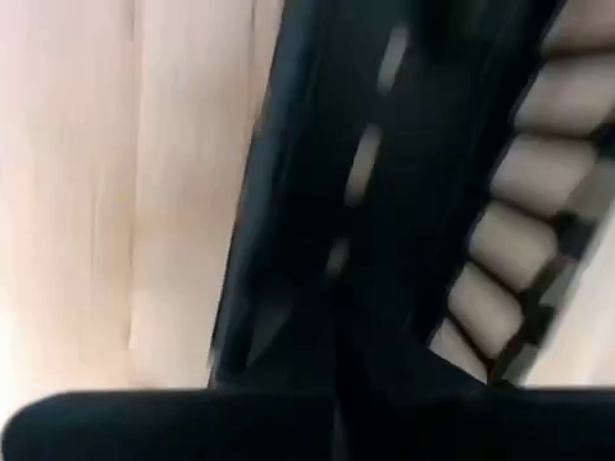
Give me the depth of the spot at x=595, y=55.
Around 9.3 centimeters.
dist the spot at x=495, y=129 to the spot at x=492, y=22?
Around 2.4 centimeters.
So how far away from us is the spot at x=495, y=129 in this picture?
Around 10.2 centimeters.
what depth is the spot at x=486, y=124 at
Around 10.1 centimeters.
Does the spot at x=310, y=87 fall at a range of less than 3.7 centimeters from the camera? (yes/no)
No.
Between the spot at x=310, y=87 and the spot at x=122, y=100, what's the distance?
Around 4.2 centimeters.
